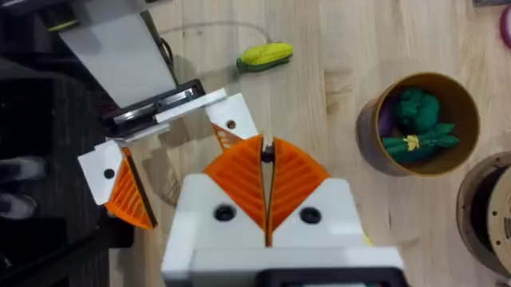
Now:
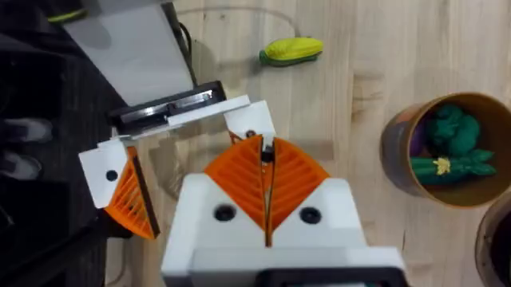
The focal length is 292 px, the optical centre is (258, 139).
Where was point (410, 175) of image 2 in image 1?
[384, 155]
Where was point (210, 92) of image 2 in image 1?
[190, 89]
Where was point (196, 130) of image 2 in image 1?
[184, 137]
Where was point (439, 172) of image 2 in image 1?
[410, 148]
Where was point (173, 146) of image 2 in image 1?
[165, 154]
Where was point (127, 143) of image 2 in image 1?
[121, 144]
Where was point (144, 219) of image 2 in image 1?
[141, 212]
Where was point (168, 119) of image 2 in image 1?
[155, 117]
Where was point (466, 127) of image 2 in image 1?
[427, 104]
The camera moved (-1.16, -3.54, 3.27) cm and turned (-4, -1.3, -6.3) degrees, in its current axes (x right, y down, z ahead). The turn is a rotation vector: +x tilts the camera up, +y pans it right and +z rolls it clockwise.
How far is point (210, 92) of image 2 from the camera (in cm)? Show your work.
In image 1: (190, 89)
Lens distortion: small
With the camera's turn undone = (190, 89) rotated by (4, 1.3, 6.3) degrees = (203, 61)
Parallax in y = 61 − 92 = -31 px
Pixels from centre = 61 − 139 = -78 px
Depth = (focal length × move down − pixels from centre × move ahead) ÷ parallax = (292 × (-3.54) − (-78) × 3.27) ÷ (-31) = (-1033.68 − (-255.06)) ÷ (-31) = -778.62 ÷ (-31) = 25.1 cm
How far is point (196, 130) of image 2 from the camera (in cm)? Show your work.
In image 1: (184, 137)
Lens distortion: small
With the camera's turn undone = (184, 137) rotated by (4, 1.3, 6.3) degrees = (193, 109)
Parallax in y = 109 − 130 = -21 px
Pixels from centre = 109 − 139 = -30 px
Depth = (focal length × move down − pixels from centre × move ahead) ÷ parallax = (292 × (-3.54) − (-30) × 3.27) ÷ (-21) = (-1033.68 − (-98.1)) ÷ (-21) = -935.58 ÷ (-21) = 44.6 cm
